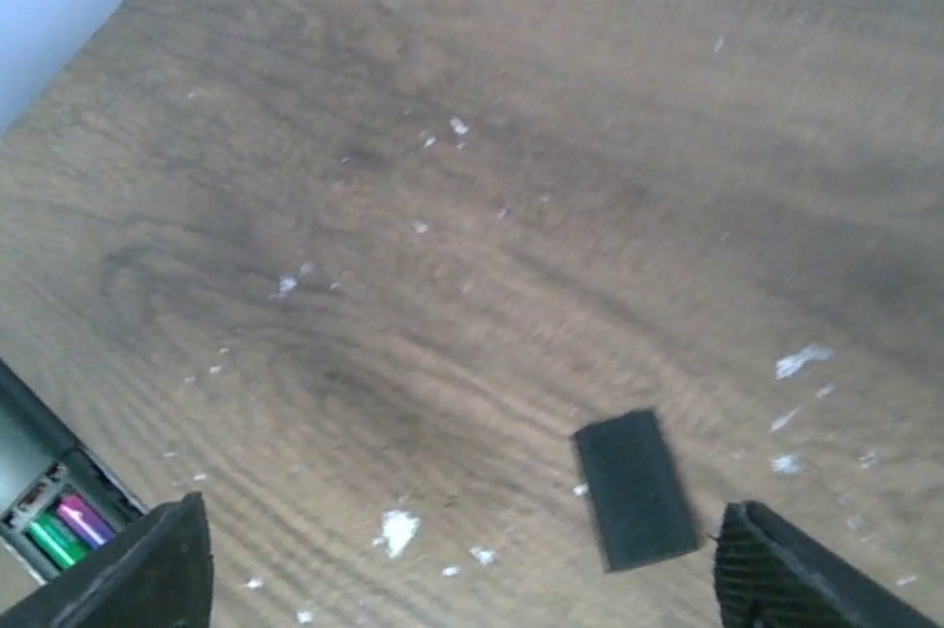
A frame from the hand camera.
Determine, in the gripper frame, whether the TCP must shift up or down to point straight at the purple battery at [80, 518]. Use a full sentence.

In the gripper's own frame, pointing straight at the purple battery at [80, 518] requires the gripper to move down.

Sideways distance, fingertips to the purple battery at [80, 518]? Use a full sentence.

The arm's lateral step to align the jaws with the purple battery at [80, 518] is 5.2 inches to the left.

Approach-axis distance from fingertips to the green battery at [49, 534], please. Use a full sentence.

For the fingertips to be even with the green battery at [49, 534], the arm must advance 3.8 inches.

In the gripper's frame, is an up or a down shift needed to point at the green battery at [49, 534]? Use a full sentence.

To aim directly at the green battery at [49, 534], the end effector must shift, in its own frame, down.

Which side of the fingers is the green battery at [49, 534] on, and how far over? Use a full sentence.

The TCP must translate sideways to align with the green battery at [49, 534], by 5.5 inches to the left.

